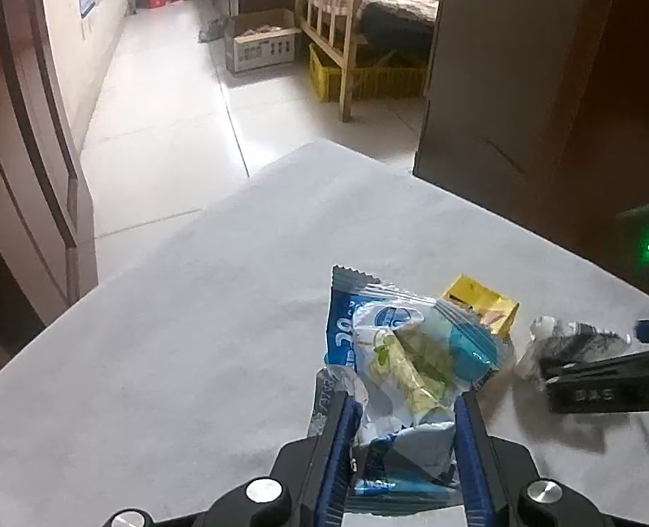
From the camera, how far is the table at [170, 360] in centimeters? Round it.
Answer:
The table at [170, 360] sits about 34cm away.
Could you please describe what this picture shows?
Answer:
A gripper with two dark fingers is at some crumpled snack packaging on a white-covered table, with a tiled floor and a doorway beyond.
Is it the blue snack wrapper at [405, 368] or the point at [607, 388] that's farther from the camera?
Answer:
The point at [607, 388] sits farther back.
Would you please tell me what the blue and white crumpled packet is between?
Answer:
It is between the two fingers of the gripper.
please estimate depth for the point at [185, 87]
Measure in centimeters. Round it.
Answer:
The point at [185, 87] sits about 186cm away.
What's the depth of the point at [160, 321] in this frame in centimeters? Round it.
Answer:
It's about 37cm away.
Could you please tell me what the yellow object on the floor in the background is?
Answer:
A plastic crate
